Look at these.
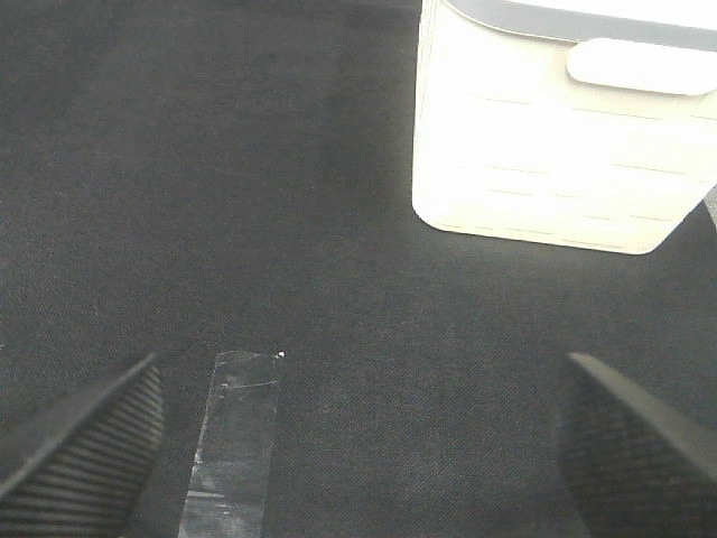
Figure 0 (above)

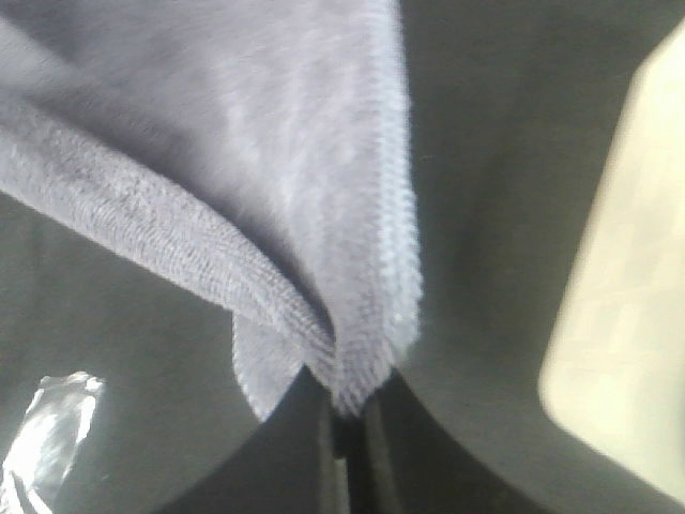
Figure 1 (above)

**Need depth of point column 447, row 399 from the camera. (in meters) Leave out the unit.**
0.39

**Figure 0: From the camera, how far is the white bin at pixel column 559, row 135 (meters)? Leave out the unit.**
0.37

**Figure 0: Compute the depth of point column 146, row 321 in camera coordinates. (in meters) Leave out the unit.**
0.39

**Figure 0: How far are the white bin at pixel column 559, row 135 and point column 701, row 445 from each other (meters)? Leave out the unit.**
0.32

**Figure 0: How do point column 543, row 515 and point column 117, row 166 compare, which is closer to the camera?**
point column 543, row 515

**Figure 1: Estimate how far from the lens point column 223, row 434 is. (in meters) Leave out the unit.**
0.39

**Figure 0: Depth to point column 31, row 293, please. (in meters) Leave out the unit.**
0.39

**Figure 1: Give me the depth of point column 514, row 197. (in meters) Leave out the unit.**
0.42

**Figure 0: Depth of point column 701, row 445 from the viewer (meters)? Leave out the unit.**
0.08

